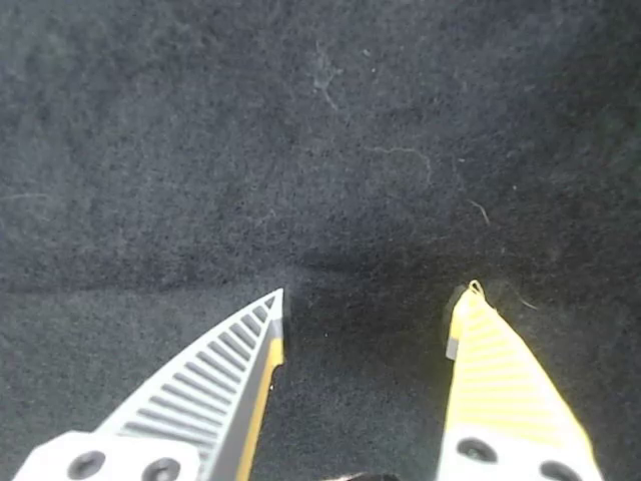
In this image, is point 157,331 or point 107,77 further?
point 157,331

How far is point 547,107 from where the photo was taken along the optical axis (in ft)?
0.36

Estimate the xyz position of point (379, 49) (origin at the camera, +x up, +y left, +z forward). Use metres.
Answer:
(0.044, -0.016, 0.108)

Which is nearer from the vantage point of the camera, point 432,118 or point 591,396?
point 432,118

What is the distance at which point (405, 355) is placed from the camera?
13.4 cm

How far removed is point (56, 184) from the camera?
0.411 ft

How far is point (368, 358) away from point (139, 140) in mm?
88

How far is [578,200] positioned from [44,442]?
182 mm

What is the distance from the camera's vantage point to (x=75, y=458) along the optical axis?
0.07m

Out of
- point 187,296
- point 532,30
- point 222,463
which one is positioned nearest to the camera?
point 222,463

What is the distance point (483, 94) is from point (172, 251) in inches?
3.59

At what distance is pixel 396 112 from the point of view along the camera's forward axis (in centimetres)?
11.2

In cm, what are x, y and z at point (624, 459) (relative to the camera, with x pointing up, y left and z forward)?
(-7.0, -9.8, 14.0)

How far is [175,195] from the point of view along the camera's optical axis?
124 millimetres

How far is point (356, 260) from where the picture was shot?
4.95 inches

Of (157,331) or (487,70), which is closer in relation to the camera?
(487,70)

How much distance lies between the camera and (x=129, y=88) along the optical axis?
0.12 metres

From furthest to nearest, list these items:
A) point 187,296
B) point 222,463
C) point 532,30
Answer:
point 187,296 > point 532,30 > point 222,463

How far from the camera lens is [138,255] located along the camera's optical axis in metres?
0.13

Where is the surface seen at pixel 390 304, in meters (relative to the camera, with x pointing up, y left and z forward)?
(-0.020, -0.023, 0.129)

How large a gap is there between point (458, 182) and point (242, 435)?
78mm

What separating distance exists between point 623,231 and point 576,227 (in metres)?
0.01
